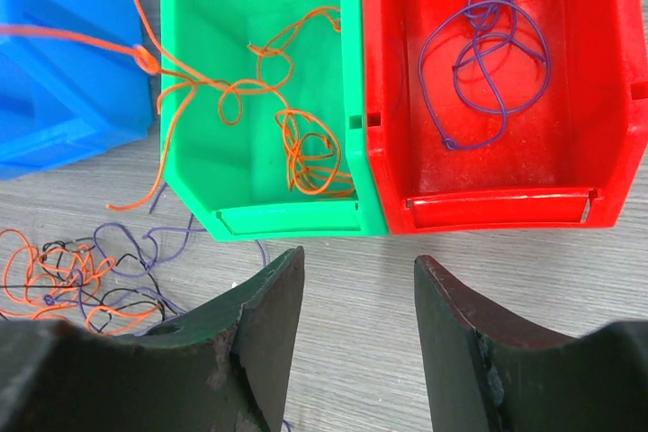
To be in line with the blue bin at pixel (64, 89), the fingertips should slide 18 cm to the left.
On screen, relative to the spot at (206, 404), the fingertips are higher.
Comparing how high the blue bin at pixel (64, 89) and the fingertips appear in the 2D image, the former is higher.
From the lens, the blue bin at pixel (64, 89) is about 24 cm away.
